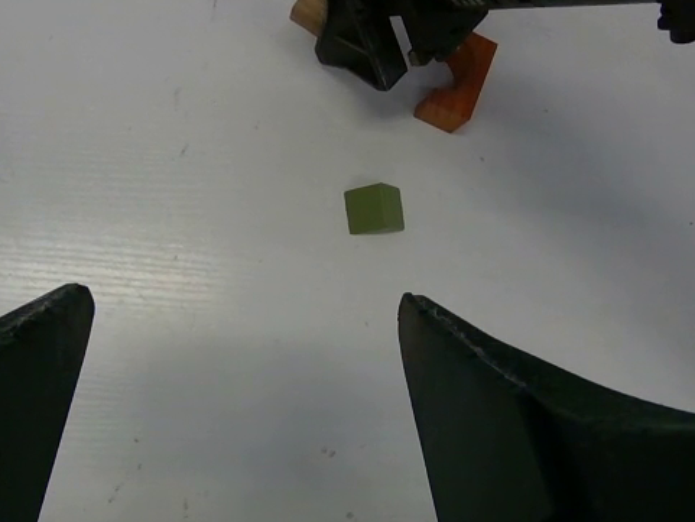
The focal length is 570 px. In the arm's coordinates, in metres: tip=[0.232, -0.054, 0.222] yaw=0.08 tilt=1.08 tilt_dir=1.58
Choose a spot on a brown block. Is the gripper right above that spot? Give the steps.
Brown block: pixel (307, 6)
Where the gripper would land: (206, 330)
Gap right in the image ≈ 0.059 m
Gap up in the image ≈ 0.214 m
Image right, in the arm's axes = (cos(yaw), sin(yaw)) = (cos(0.08), sin(0.08)) = (0.997, 0.080)
Image up, in the arm's axes = (-sin(yaw), cos(yaw)) = (-0.080, 0.997)
Move = gap right × image right + gap up × image up = 0.059 × (0.997, 0.080) + 0.214 × (-0.080, 0.997) = (0.042, 0.218) m
Goal = tip + move = (0.232, -0.054) + (0.042, 0.218) = (0.274, 0.164) m
Length of the move = √(0.042² + 0.218²) = 0.222 m
Lined up (within 0.02 m)? 0.222 ≥ 0.02, so no
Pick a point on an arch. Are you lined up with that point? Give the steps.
Arch: pixel (455, 90)
Where the gripper would land: (206, 330)
Gap right in the image ≈ 0.156 m
Gap up in the image ≈ 0.155 m
Image right, in the arm's axes = (cos(yaw), sin(yaw)) = (cos(0.08), sin(0.08)) = (0.997, 0.080)
Image up, in the arm's axes = (-sin(yaw), cos(yaw)) = (-0.080, 0.997)
Move = gap right × image right + gap up × image up = 0.156 × (0.997, 0.080) + 0.155 × (-0.080, 0.997) = (0.143, 0.167) m
Goal = tip + move = (0.232, -0.054) + (0.143, 0.167) = (0.375, 0.113) m
Length of the move = √(0.143² + 0.167²) = 0.220 m
Lined up (within 0.02 m)? 0.220 ≥ 0.02, so no
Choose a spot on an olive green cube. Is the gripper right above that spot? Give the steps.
Olive green cube: pixel (373, 208)
Where the gripper would land: (206, 330)
Gap right in the image ≈ 0.104 m
Gap up in the image ≈ 0.078 m
Image right, in the arm's axes = (cos(yaw), sin(yaw)) = (cos(0.08), sin(0.08)) = (0.997, 0.080)
Image up, in the arm's axes = (-sin(yaw), cos(yaw)) = (-0.080, 0.997)
Move = gap right × image right + gap up × image up = 0.104 × (0.997, 0.080) + 0.078 × (-0.080, 0.997) = (0.097, 0.086) m
Goal = tip + move = (0.232, -0.054) + (0.097, 0.086) = (0.329, 0.032) m
Length of the move = √(0.097² + 0.086²) = 0.130 m
Lined up (within 0.02 m)? 0.130 ≥ 0.02, so no
